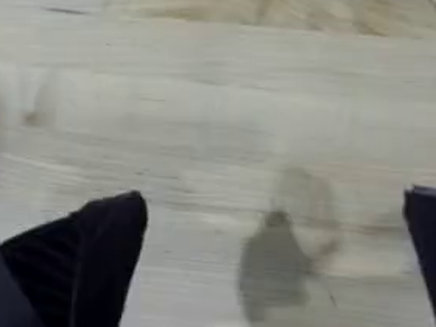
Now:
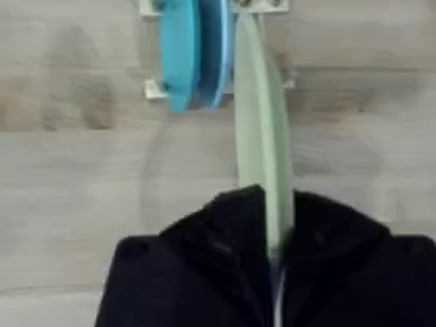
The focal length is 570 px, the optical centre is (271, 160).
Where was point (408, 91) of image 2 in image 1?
out of view
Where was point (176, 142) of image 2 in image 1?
out of view
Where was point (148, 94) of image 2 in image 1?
out of view
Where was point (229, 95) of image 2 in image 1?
out of view
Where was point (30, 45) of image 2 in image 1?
out of view
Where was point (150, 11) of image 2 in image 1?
out of view
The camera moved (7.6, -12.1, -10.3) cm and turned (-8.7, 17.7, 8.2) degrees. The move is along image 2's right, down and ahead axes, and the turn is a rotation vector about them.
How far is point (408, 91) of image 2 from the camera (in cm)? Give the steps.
In image 1: out of view, so can't triangulate
Depth by eye ≈ 52.9 cm
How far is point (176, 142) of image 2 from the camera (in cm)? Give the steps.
In image 1: out of view, so can't triangulate
Depth by eye ≈ 49.3 cm
